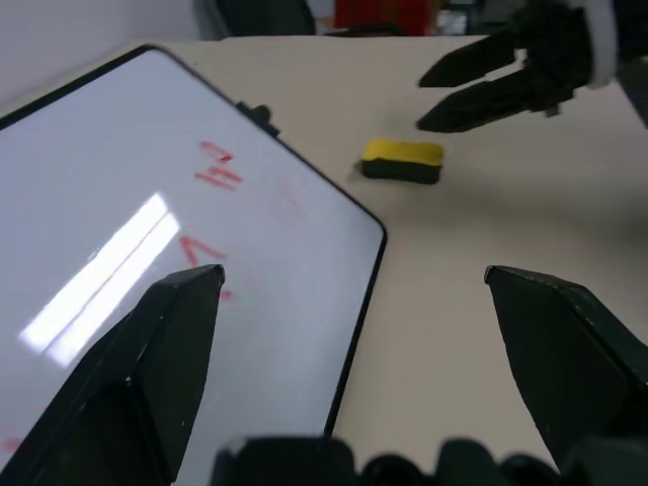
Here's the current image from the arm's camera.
From where this photo was taken, how far away is the surface at <151, 395>? A rough figure will do. Don't use digits.
=> sixty-two millimetres
Using depth, how far is the surface at <340, 417> from the surface at <597, 62>? A rough figure will do. Don't use digits.
=> two hundred forty-three millimetres
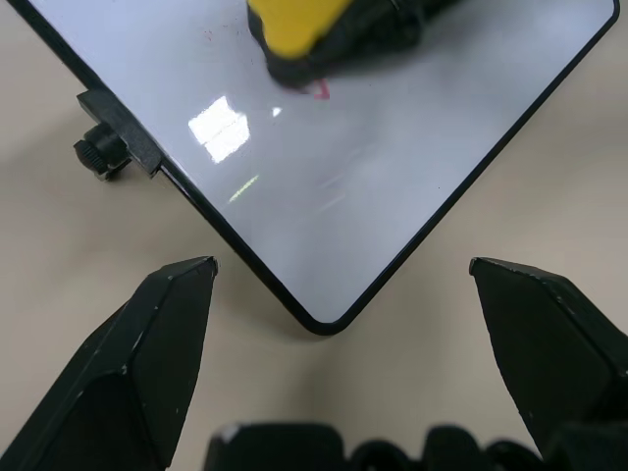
From where this photo was taken, how far away is the surface at <356, 271>? A rough figure will do. Don't use digits.
=> one hundred forty-seven millimetres
Using depth, how far is the surface at <141, 158> from the surface at <266, 235>? A rough figure will do. Don't use digits.
=> forty-eight millimetres
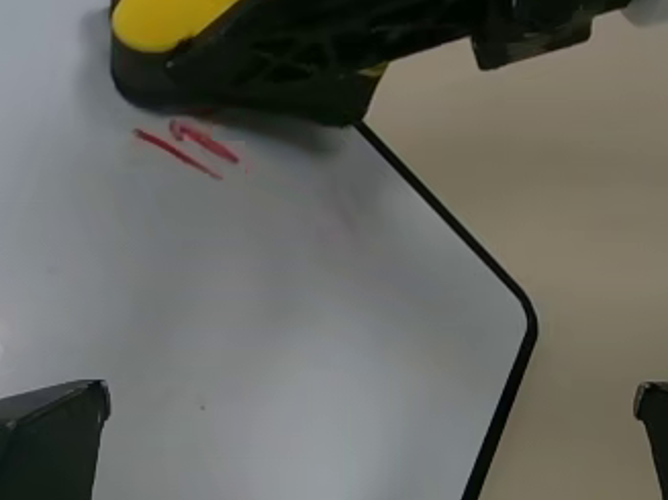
From where this photo was taken, how far away is the surface at <27, 182>? A rough figure will do. Don't use digits.
=> one hundred eighty-nine millimetres
Using depth, how far is the surface at <350, 382> from the surface at <39, 168>? A rough figure will do. Don't use digits.
=> ninety-six millimetres
